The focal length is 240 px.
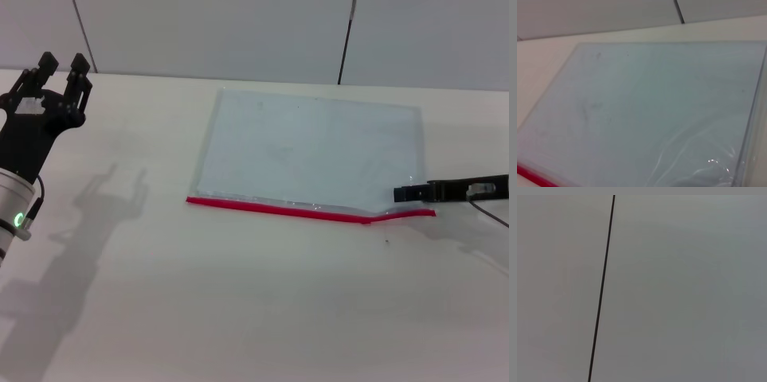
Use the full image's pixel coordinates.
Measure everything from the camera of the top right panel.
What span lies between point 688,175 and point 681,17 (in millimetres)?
231

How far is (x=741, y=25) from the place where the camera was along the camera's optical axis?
314mm

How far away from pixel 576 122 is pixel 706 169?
0.19 m

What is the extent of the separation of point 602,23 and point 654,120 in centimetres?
22.7

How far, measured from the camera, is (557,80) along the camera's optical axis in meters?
0.41

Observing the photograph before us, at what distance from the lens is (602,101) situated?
0.34 m

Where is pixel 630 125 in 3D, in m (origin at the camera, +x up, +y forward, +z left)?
(-0.039, 0.292, 0.018)

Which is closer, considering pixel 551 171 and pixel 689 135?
pixel 689 135

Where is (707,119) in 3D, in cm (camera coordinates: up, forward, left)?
(-2.8, 25.5, -6.8)

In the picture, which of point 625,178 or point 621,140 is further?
point 621,140

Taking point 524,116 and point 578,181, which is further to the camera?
point 524,116

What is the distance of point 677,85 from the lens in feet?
0.98

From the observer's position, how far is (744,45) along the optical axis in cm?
29.4

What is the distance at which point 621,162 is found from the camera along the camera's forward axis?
0.27 metres

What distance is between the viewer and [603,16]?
15.97 inches

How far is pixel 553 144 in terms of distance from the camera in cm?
32.5

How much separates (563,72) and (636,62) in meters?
0.15
